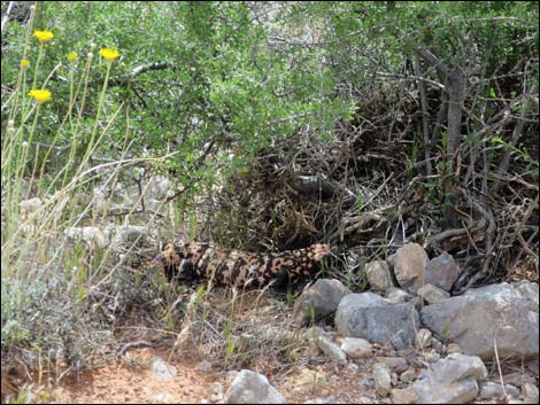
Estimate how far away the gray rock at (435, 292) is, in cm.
422.7
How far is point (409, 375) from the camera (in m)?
3.61
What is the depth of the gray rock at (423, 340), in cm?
387.5
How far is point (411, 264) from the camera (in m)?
4.39
